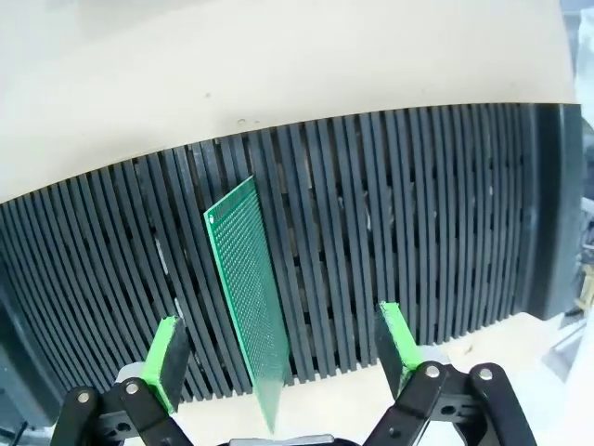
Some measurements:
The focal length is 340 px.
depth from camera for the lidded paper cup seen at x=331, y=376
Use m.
I can't answer that: there isn't a lidded paper cup in the photo.
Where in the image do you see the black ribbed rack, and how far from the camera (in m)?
x=418, y=205, 0.200 m
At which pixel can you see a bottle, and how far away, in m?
This photo doesn't show any bottle.
